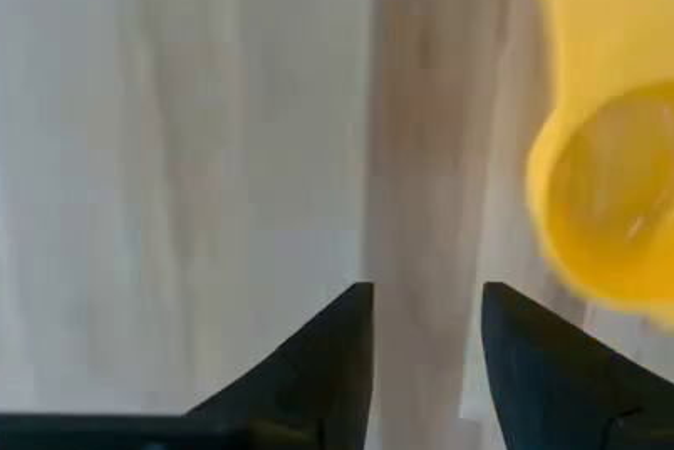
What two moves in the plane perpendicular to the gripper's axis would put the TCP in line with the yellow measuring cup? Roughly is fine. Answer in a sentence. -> Getting the TCP in line with the yellow measuring cup takes 9 centimetres right and 1 centimetre up.
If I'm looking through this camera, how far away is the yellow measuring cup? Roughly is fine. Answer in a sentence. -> From the lens, the yellow measuring cup is about 18 centimetres away.
